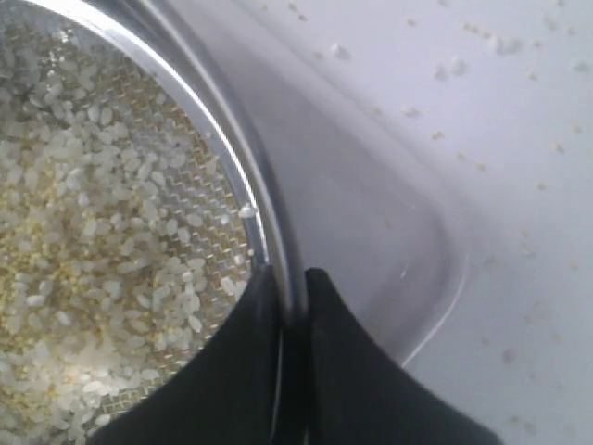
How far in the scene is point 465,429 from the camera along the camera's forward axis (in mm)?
63

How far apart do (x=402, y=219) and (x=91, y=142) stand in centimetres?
9.2

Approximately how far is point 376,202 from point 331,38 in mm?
49

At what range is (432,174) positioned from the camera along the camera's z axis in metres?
0.134

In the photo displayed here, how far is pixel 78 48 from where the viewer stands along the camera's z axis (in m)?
0.127

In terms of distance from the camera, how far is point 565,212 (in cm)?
13.6

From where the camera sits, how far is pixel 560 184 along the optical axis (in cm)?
13.6

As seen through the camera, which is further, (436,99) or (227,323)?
(436,99)

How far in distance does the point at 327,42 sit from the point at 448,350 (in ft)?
0.322

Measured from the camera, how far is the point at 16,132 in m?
0.130

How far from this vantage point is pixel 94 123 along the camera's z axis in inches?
5.08

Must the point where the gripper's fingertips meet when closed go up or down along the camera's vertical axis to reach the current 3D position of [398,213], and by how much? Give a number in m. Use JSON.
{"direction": "up", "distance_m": 0.029}

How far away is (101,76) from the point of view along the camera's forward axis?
5.01 inches

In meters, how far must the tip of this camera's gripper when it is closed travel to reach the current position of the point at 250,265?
0.019

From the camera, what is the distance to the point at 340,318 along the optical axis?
0.316 ft

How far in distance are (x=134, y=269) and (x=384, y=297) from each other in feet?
0.241

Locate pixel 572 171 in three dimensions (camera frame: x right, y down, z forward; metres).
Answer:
(0.081, -0.009, 0.135)

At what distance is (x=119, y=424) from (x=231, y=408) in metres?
0.015

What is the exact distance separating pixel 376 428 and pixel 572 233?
0.105m

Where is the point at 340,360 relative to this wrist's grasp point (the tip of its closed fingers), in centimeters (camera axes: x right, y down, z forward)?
(0.9, -0.3, -3.6)

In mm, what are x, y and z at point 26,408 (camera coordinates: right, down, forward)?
(-79, 61, 136)

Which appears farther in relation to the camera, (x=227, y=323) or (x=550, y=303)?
(x=550, y=303)

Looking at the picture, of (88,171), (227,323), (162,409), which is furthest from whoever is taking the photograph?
(88,171)

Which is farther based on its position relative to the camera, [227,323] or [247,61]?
[247,61]

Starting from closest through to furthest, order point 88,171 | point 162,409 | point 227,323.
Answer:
point 162,409
point 227,323
point 88,171

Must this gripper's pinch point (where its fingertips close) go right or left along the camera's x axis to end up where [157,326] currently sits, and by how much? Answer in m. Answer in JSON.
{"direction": "left", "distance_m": 0.038}

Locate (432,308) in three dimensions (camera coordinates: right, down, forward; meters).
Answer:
(0.041, 0.031, 0.137)
